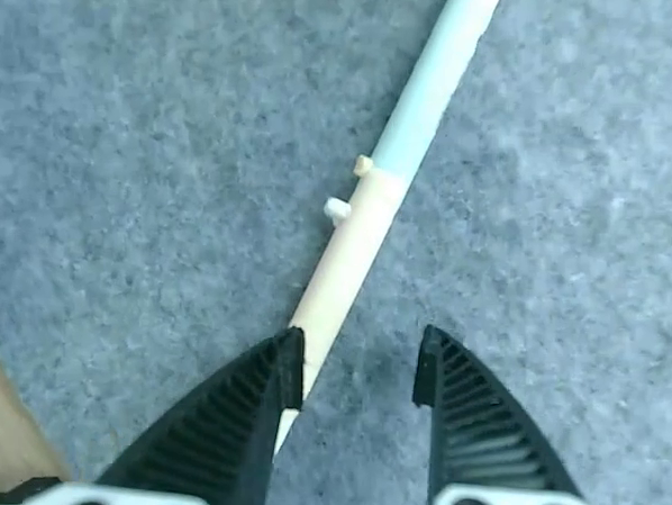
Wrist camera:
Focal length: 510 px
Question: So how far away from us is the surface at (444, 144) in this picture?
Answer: 5.2 inches.

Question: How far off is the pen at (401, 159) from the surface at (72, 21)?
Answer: 3.9 inches.

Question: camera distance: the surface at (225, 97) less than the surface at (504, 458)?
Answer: No.

